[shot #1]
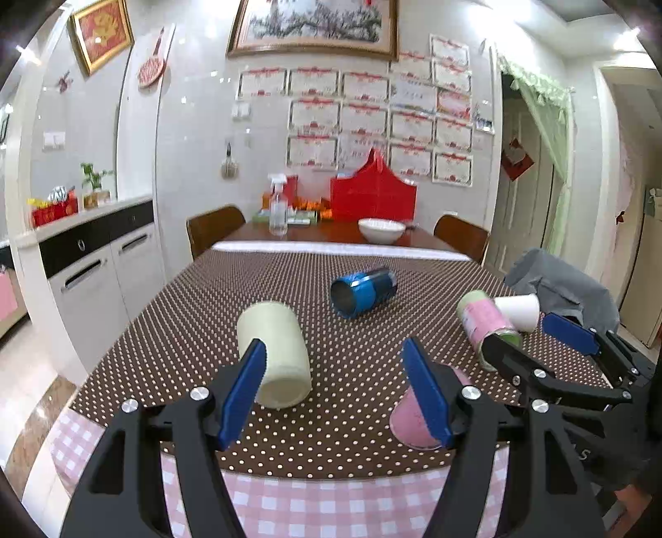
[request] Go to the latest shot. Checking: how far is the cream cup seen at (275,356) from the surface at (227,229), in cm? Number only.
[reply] 90.4
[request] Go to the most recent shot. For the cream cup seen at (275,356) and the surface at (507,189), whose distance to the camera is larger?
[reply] surface at (507,189)
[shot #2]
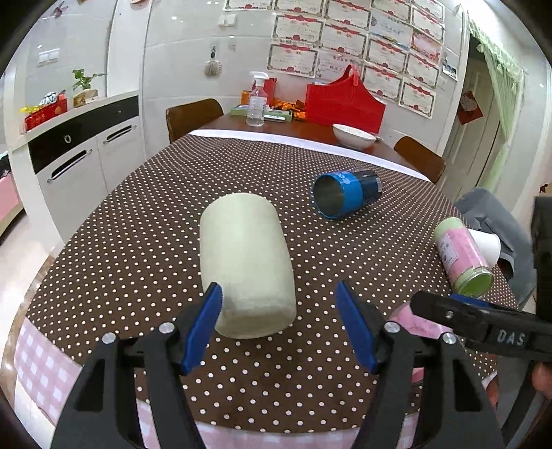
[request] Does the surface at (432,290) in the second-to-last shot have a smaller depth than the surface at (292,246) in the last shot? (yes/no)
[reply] No
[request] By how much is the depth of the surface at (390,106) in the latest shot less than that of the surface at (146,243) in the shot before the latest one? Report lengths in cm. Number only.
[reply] 21.0
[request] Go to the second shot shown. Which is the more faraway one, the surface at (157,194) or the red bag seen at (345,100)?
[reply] red bag seen at (345,100)
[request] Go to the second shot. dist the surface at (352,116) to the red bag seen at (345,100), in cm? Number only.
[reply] 9.2
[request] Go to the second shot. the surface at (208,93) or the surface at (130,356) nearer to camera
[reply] surface at (130,356)
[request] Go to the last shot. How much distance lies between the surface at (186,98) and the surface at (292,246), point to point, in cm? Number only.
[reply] 129.9
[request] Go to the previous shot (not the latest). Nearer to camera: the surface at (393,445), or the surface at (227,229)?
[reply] surface at (393,445)
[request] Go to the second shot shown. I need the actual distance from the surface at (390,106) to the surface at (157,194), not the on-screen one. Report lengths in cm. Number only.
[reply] 136.4
